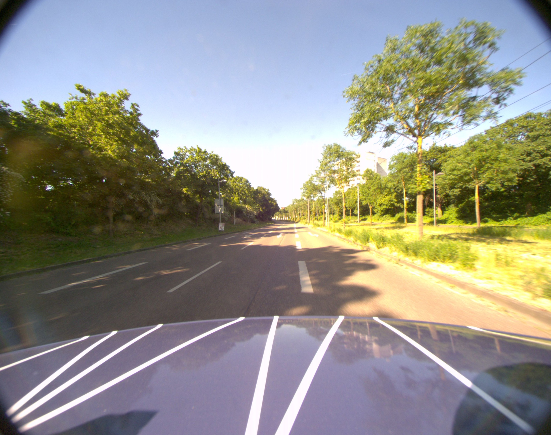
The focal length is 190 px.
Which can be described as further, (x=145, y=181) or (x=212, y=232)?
(x=212, y=232)

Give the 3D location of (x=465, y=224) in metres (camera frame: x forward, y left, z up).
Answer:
(28.11, -27.44, -0.74)

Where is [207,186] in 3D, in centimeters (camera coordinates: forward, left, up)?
(2179, 776, 374)

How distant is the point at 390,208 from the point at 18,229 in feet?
191

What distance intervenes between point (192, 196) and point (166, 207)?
25.1 ft

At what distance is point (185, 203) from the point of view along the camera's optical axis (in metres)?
23.9

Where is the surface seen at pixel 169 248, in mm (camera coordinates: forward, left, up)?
(12505, 6891, -1851)

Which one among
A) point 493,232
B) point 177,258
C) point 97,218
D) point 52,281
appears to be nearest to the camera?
point 52,281

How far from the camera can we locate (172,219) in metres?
21.0

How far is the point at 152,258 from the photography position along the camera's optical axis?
910 centimetres

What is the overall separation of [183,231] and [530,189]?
128 feet

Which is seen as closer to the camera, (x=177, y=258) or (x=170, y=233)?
(x=177, y=258)

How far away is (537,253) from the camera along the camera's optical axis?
7.23 metres

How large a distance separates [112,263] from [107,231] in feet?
25.3

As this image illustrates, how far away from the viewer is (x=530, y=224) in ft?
69.1

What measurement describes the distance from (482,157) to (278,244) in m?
16.3

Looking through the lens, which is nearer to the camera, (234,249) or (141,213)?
(234,249)

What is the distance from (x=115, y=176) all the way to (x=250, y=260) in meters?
10.9

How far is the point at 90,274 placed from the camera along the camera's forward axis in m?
6.69

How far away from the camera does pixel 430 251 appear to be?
5323mm

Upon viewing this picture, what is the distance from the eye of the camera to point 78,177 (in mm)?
10175

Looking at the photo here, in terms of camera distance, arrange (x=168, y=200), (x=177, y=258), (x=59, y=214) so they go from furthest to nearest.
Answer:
(x=168, y=200) → (x=59, y=214) → (x=177, y=258)

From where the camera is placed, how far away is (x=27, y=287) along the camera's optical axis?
18.2 ft
